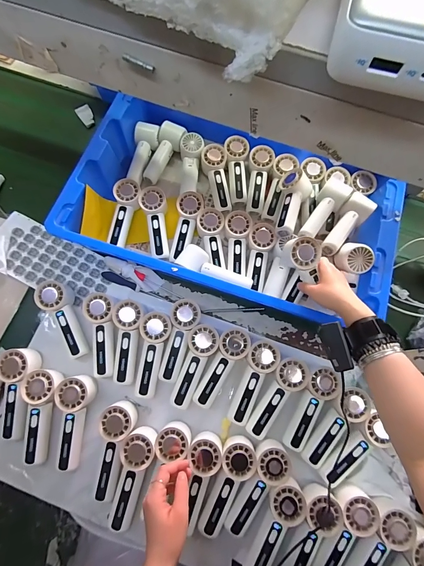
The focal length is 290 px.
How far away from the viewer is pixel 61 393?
0.518m

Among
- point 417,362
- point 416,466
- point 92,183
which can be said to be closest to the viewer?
point 416,466

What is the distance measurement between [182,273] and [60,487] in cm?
44.5

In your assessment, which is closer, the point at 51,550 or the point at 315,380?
the point at 315,380

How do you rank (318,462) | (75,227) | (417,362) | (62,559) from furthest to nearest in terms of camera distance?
1. (62,559)
2. (75,227)
3. (318,462)
4. (417,362)

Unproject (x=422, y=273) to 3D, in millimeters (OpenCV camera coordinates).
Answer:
(478, -22, 665)

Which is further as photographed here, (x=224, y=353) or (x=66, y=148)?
(x=66, y=148)

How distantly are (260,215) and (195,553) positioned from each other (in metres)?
0.660

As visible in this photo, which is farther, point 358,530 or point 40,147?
point 40,147

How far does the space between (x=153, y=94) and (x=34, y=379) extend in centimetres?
52.7

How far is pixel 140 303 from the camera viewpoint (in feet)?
1.994

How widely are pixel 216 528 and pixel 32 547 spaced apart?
1.336m

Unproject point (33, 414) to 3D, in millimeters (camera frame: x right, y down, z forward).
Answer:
(-317, 234, 520)

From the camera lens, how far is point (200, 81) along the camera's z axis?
0.591 feet

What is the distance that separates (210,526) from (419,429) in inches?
14.68

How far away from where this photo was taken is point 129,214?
0.654 m

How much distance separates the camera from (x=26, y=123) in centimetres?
87.0

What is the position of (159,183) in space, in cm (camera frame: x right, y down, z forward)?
(-12.8, -24.4, 71.4)

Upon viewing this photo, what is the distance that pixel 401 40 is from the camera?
0.375 ft

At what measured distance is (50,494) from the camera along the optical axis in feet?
1.742

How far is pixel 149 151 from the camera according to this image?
71.9 centimetres

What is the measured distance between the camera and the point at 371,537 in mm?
483

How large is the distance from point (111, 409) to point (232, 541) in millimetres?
305
